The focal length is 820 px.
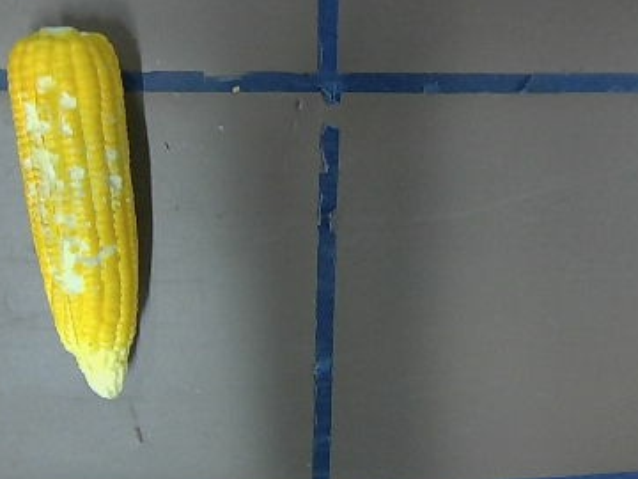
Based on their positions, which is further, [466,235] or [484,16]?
[466,235]

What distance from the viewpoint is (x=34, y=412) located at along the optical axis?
44.7 centimetres

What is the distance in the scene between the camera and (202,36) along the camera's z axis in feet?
1.304

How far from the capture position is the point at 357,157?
425 millimetres

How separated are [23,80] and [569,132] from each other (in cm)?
27.4

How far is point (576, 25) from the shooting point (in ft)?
1.372

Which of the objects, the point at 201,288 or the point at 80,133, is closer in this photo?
the point at 80,133

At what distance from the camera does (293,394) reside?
1.518ft

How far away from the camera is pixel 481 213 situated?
44.3 cm

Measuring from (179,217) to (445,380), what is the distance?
17.7cm

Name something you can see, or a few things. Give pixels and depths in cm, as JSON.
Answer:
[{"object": "corn", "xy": [75, 203], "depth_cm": 37.0}]

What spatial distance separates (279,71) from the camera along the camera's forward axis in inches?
16.03

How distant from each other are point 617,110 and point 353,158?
14.2 centimetres

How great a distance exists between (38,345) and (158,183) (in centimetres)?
11.0

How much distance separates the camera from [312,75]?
41.0 cm

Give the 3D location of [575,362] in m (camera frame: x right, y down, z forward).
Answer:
(0.147, 0.071, 0.478)

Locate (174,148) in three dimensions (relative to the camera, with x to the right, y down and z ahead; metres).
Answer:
(-0.073, -0.046, 0.413)

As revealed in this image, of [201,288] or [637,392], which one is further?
[637,392]
